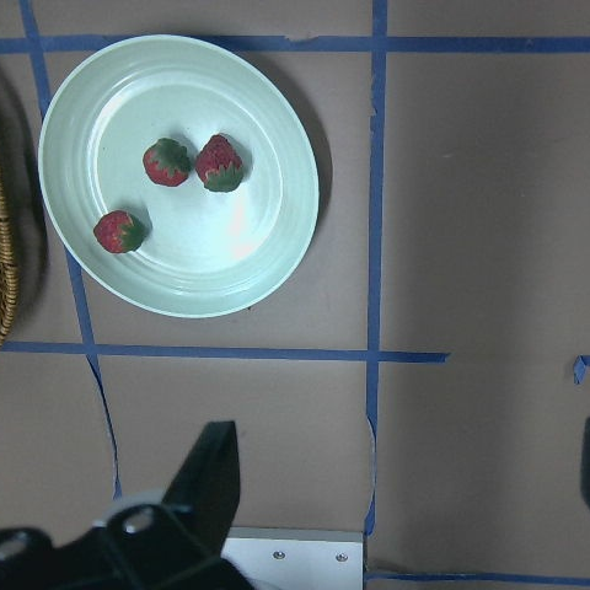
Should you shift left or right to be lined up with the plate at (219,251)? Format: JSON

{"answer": "left"}

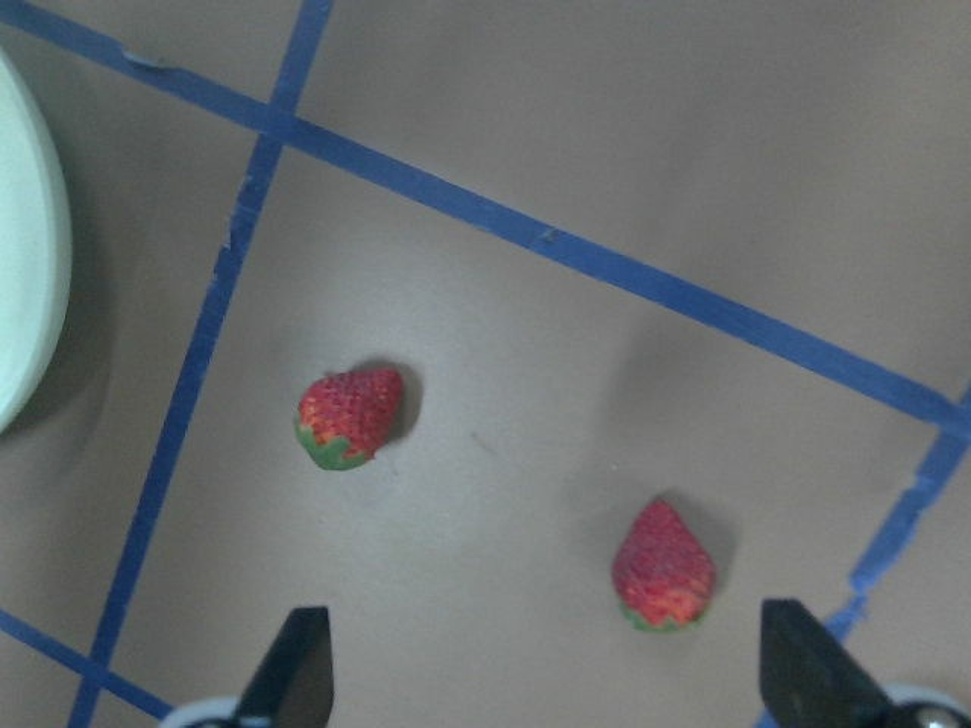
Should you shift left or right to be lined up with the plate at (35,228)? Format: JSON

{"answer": "left"}

